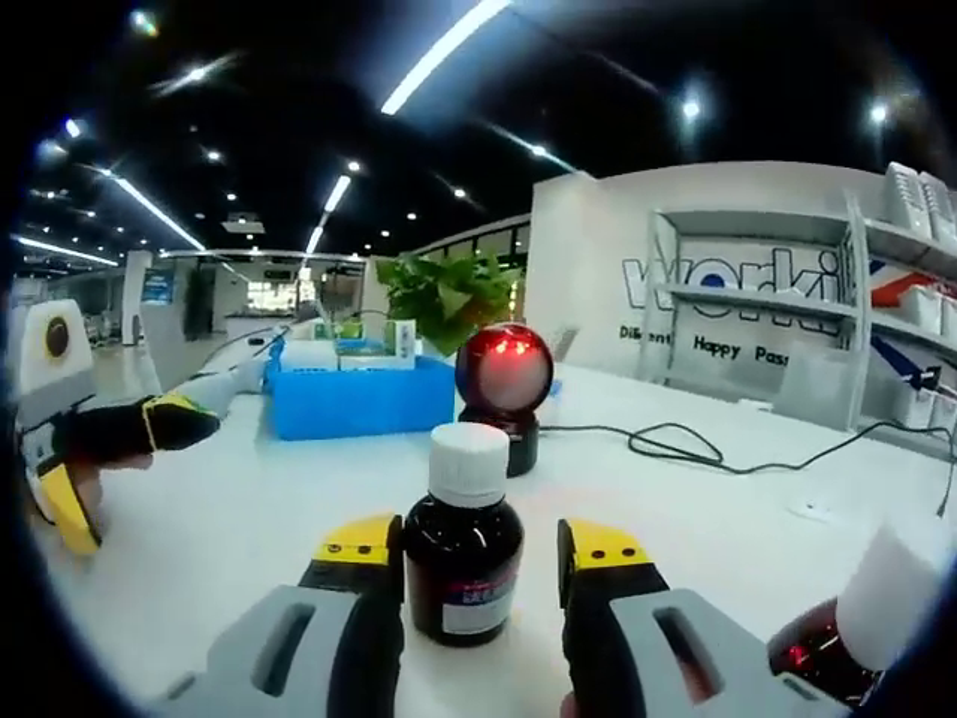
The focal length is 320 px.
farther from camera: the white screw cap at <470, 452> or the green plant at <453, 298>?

green plant

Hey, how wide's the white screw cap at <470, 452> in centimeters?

2.6

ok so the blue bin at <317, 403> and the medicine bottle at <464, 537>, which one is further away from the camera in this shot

blue bin

